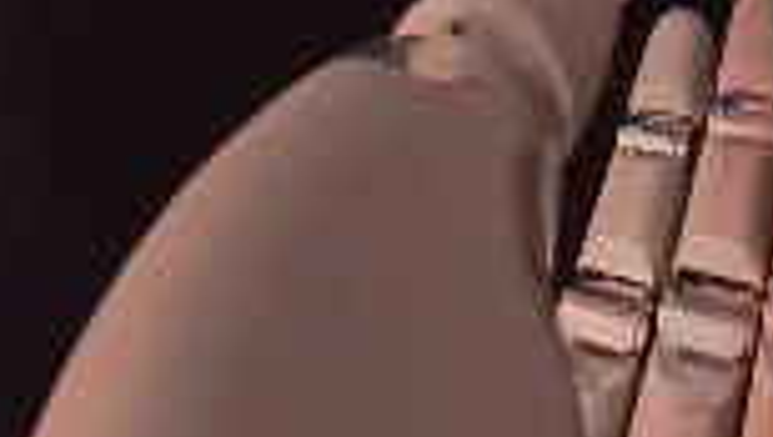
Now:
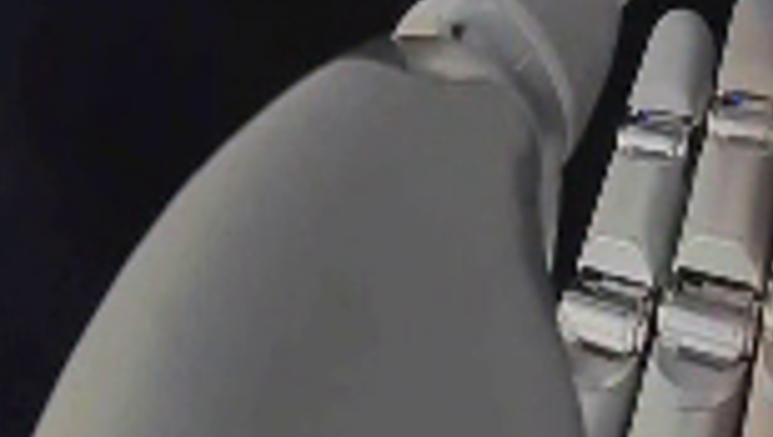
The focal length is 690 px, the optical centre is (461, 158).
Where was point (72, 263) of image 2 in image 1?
[76, 260]
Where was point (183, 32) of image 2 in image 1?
[187, 30]
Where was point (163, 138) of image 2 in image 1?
[166, 135]
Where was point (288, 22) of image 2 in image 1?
[292, 21]
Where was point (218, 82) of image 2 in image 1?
[222, 80]
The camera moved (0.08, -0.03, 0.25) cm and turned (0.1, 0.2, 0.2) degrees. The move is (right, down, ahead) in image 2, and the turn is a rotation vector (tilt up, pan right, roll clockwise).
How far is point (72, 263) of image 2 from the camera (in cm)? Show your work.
In image 1: (76, 260)
Lens distortion: too large to triangulate
Depth by eye ≈ 76.0 cm
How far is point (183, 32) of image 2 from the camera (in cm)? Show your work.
In image 1: (187, 30)
Lens distortion: too large to triangulate
Depth by eye ≈ 77.6 cm
